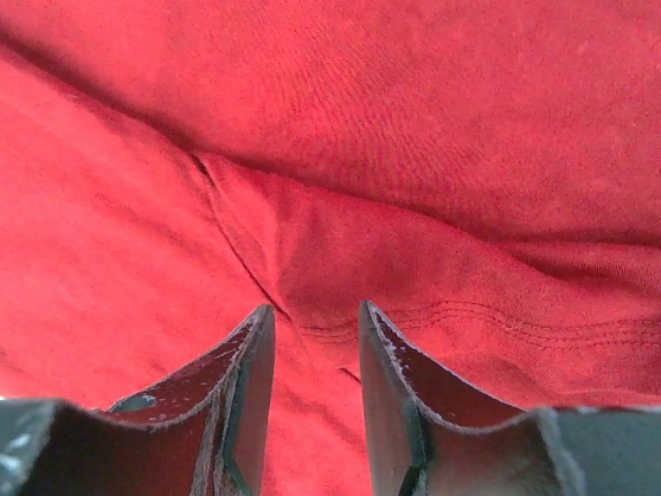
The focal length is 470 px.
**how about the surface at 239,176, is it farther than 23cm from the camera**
No

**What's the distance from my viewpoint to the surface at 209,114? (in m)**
0.15m

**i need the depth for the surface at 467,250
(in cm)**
15cm

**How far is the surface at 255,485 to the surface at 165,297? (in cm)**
10cm

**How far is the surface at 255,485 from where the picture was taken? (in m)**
0.10m

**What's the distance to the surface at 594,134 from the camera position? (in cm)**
15cm

